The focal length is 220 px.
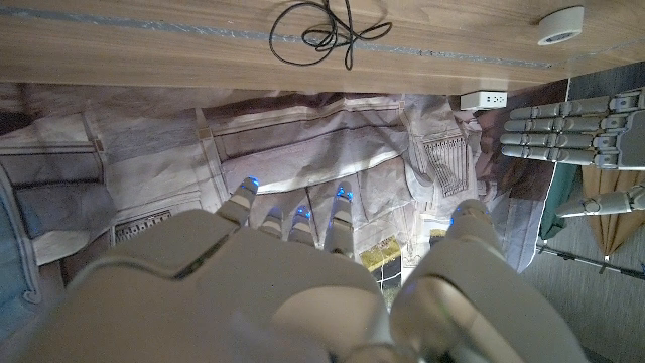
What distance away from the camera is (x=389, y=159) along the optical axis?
69.8 cm

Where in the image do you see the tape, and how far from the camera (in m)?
(560,24), 0.284 m

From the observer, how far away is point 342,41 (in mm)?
316

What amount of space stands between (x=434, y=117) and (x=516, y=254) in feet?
2.154

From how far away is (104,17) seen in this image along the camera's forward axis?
9.31 inches

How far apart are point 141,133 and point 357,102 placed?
52.3 cm

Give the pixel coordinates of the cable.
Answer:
(323, 28)

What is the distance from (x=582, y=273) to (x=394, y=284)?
1.661 m

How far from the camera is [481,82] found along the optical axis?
0.627m

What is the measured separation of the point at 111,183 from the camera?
1.398 ft

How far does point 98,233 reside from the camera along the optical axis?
438 millimetres

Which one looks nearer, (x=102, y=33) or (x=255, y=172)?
(x=102, y=33)

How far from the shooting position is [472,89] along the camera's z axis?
697 mm

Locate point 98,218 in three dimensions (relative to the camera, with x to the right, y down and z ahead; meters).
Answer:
(-0.446, 0.052, 0.437)

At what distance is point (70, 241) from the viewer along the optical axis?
1.491 feet

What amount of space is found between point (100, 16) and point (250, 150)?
0.963 ft

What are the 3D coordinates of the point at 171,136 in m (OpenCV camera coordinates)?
(-0.316, -0.100, 0.458)

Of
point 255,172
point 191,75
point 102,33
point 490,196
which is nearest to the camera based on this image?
point 102,33

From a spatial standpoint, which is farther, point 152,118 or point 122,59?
point 152,118
